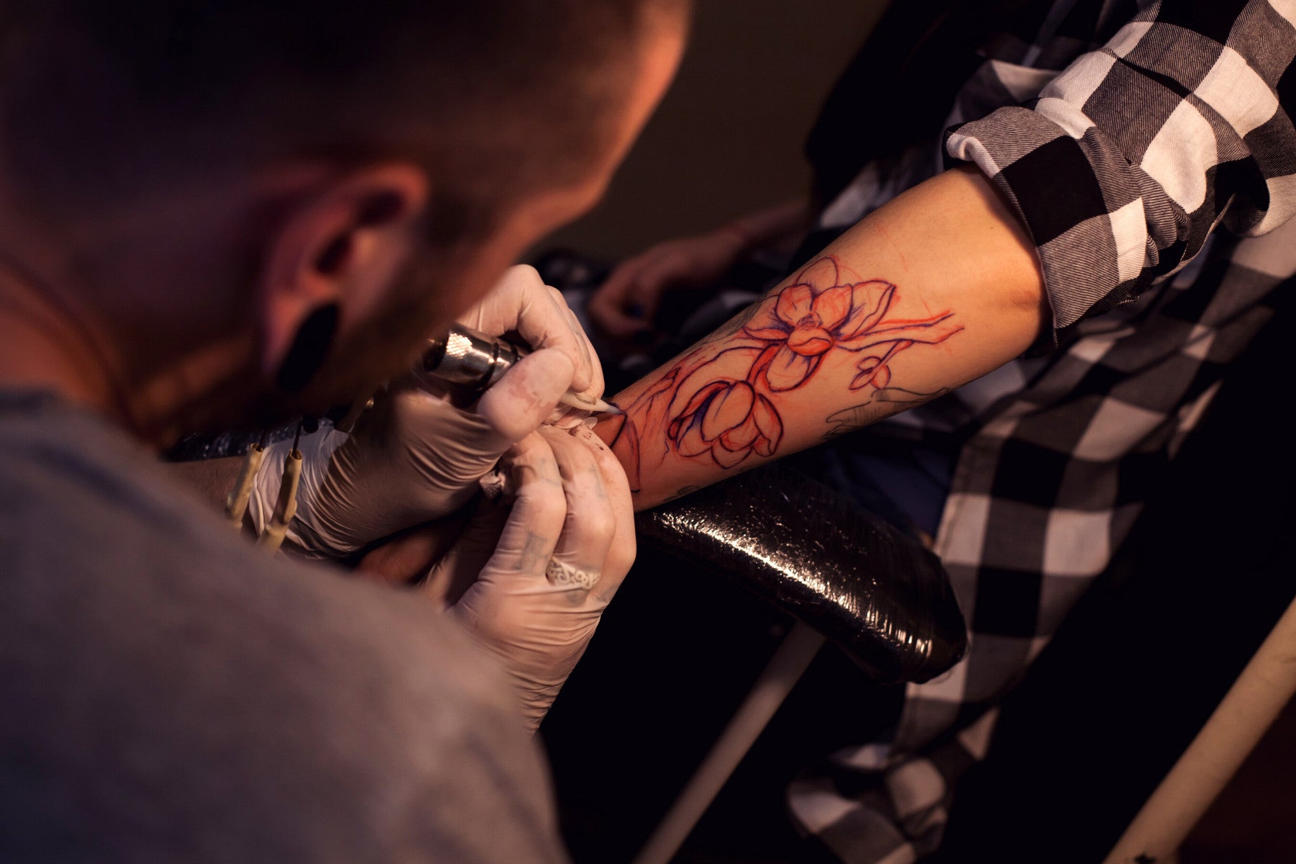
### So how far away from us is the white latex glove located at 433,432 in this picture, in cm? Round it. Write numbers in words.
Forty-eight centimetres.

### will need to grip the silver tattoo machine grip located at 485,366, how wide is it
Report lengths in cm. Round it. Write numbers in words.
Three centimetres.

